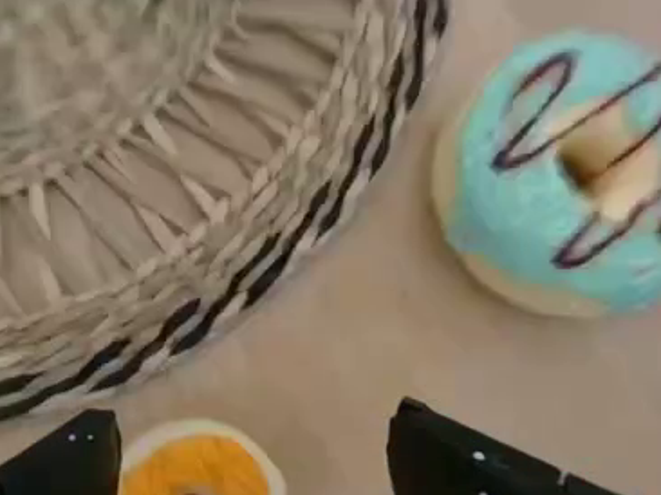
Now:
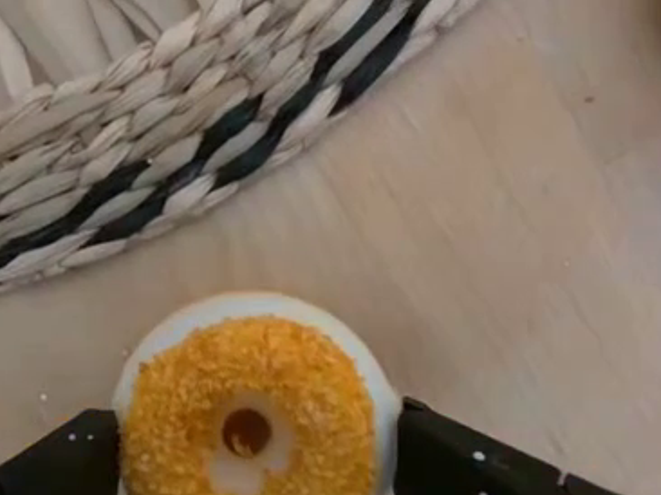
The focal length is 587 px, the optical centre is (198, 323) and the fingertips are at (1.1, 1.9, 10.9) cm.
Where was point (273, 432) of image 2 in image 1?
out of view
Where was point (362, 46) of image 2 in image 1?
[258, 269]
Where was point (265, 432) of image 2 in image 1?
out of view
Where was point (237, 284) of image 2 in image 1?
[184, 414]
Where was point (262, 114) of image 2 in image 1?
[200, 310]
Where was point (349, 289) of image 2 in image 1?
[258, 415]
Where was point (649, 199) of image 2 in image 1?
[447, 355]
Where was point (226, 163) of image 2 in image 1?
[180, 339]
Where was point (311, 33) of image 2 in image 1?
[228, 263]
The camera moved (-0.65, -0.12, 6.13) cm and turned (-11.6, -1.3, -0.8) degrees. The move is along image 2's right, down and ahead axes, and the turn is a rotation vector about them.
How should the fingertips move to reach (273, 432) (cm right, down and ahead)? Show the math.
Same point in image 1: out of view, so can't triangulate
Estimated depth ~ 9.7 cm
Right of the camera = (x - centre x) * depth / focal length = (273 - 198) * 9.7 / 587 = 1.2 cm
Down from the camera = (y - centre y) * depth / focal length = (432 - 323) * 9.7 / 587 = 1.8 cm
Offset = (right, down, depth) - fingertips = (1.2, 1.8, 9.7) - (1.1, 1.9, 10.9) = (0.1, -0.1, -1.2) cm
Between the fingers? yes
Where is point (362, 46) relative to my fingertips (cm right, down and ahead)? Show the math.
Same point in image 1: (258, 269)
Lens distortion: small
Without the rotation = (258, 269) rotated by (11.6, 1.3, 0.8) degrees = (276, 146)
Shift in y = 146 - 46 = 100 px
Pixels from centre = 146 - 323 = -177 px
Depth = (focal length * move down - pixels from centre * move ahead) / shift = (587 * (-0.12) - (-177) * 6.13) / 100 = (-70.44 - (-1085.01)) / 100 = 1014.57 / 100 = 10.1 cm
Right of the camera = (x - centre x) * depth / focal length = (362 - 198) * 10.1 / 587 = 2.8 cm
Down from the camera = (y - centre y) * depth / focal length = (46 - 323) * 10.1 / 587 = -4.8 cm
Offset = (right, down, depth) - fingertips = (2.8, -4.8, 10.1) - (1.1, 1.9, 10.9) = (1.7, -6.7, -0.8) cm
Between the fingers? no
